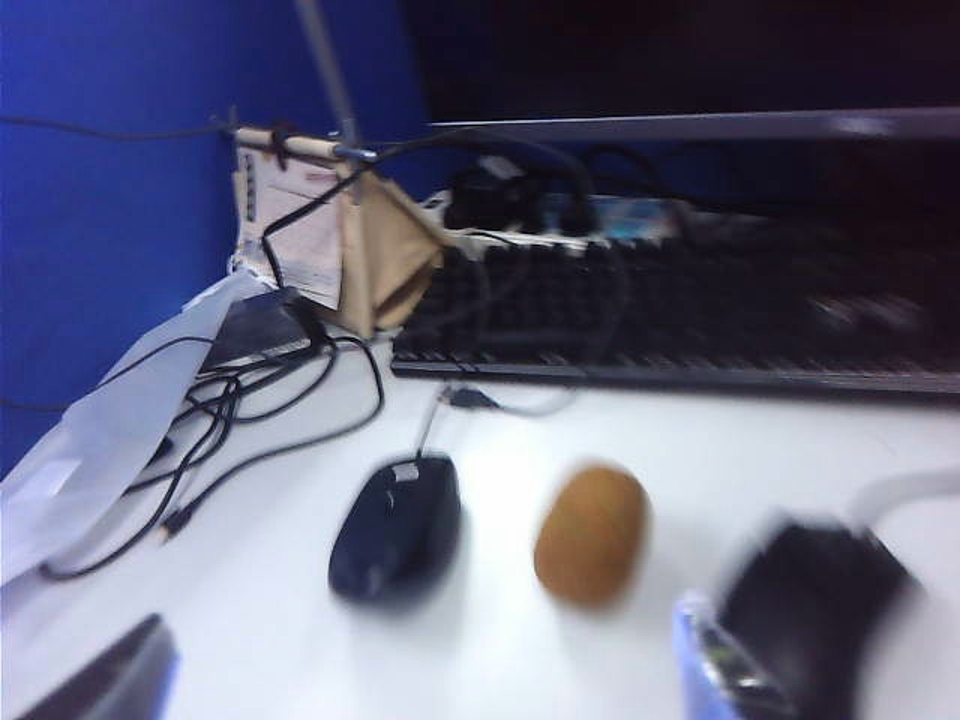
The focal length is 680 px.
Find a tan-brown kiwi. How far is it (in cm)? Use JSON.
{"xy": [593, 531], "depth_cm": 30.9}
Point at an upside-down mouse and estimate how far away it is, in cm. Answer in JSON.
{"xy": [395, 525], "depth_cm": 35.3}
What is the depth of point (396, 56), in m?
0.656
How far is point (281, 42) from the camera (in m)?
0.661
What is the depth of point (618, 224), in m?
0.578
